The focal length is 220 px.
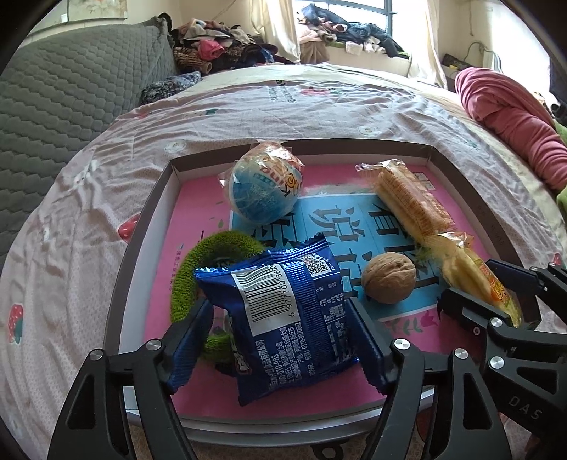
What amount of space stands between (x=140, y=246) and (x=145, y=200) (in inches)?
3.69

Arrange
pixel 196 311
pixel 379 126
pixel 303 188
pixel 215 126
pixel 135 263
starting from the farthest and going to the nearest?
pixel 215 126
pixel 379 126
pixel 303 188
pixel 135 263
pixel 196 311

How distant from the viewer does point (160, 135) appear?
302 millimetres

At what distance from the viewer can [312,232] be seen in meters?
0.16

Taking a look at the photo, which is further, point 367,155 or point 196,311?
point 367,155

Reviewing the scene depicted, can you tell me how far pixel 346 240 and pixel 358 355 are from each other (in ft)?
0.30

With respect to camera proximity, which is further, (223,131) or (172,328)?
(223,131)

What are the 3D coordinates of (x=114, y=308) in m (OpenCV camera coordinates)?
(-0.105, 0.042, 0.105)

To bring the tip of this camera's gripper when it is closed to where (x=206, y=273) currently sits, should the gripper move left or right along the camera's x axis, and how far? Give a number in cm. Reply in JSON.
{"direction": "left", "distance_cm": 3.3}

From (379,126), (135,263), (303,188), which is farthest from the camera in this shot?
(379,126)

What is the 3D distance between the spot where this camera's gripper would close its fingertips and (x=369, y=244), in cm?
7.9

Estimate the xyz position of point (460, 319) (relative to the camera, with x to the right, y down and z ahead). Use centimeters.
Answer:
(11.2, 4.8, 9.5)

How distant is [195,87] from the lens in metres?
0.75

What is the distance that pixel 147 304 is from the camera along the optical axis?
0.431 feet

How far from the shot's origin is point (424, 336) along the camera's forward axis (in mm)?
108

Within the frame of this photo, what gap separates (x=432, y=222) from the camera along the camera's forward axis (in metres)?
0.13

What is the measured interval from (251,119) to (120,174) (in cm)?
21.7

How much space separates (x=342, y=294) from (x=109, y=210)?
0.26 m

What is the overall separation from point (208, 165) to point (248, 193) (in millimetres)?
100

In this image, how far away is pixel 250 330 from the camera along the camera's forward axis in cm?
8.3

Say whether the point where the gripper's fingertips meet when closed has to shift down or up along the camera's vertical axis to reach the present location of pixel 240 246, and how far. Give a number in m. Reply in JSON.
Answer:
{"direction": "up", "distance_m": 0.032}

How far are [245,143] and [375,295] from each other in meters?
0.22

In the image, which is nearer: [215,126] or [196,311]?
[196,311]

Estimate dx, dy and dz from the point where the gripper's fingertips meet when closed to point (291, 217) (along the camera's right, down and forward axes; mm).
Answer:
(9, -55, 45)

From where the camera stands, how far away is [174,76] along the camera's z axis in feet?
3.09

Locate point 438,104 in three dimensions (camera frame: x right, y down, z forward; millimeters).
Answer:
(561, -490, 501)

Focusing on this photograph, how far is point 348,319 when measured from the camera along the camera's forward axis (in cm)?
9.4
